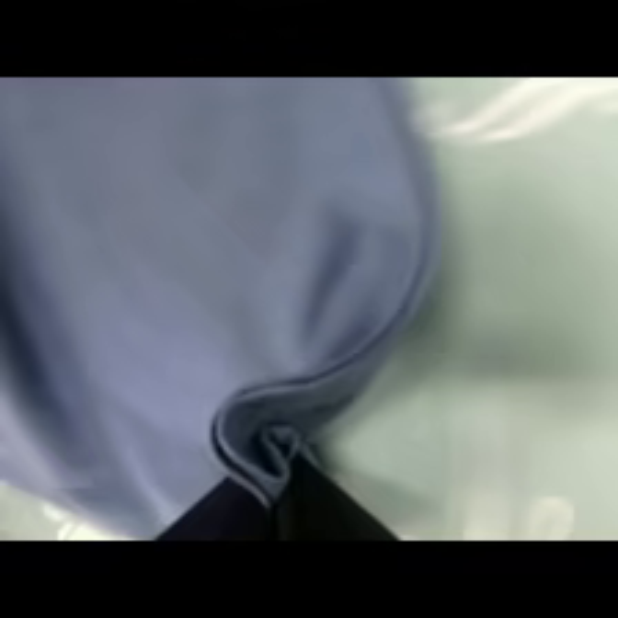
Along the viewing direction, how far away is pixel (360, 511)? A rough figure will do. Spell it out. Fifteen centimetres.
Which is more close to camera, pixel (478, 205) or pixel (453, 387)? Pixel (478, 205).
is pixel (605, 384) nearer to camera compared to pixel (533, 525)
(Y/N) Y.
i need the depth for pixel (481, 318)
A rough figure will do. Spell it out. Fifteen centimetres.
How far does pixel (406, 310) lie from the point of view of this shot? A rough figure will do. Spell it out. Sixteen centimetres.
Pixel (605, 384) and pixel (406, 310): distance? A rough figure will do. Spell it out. Five centimetres.
